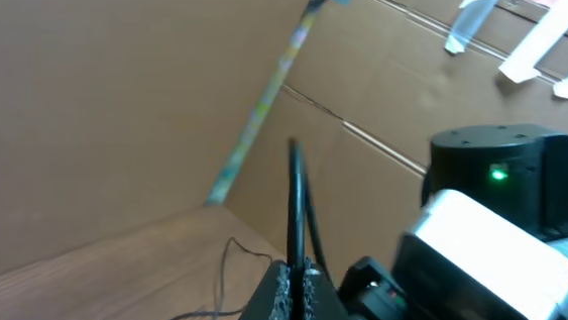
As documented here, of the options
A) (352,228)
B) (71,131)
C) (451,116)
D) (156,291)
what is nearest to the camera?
(71,131)

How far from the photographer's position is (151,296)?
0.664 metres

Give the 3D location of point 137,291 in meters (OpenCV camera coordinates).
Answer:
(-0.289, 0.260, 0.659)

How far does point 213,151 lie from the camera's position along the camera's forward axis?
89.4cm

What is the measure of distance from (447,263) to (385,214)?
2.565 feet

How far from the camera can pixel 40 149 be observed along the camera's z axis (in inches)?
19.99

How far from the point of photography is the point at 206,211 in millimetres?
1005

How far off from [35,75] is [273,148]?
612 mm

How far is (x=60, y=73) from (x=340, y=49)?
62.5 centimetres

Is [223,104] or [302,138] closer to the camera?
[223,104]

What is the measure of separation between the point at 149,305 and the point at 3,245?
259mm

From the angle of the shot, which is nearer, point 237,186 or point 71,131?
point 71,131

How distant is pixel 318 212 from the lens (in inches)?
36.47

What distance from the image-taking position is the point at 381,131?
0.826 m

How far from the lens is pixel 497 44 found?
69.3 centimetres

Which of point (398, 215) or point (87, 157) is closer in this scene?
point (87, 157)

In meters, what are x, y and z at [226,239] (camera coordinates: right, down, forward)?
(-0.161, 0.224, 0.931)

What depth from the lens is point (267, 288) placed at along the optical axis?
75 mm

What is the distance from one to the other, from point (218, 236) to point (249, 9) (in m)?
0.591

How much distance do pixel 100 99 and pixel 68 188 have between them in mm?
174

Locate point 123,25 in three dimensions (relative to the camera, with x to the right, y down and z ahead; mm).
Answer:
(-237, -199, 495)

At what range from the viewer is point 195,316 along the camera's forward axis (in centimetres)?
66.9

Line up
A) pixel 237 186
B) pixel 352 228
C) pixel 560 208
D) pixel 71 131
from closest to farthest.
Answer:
pixel 560 208 < pixel 71 131 < pixel 352 228 < pixel 237 186
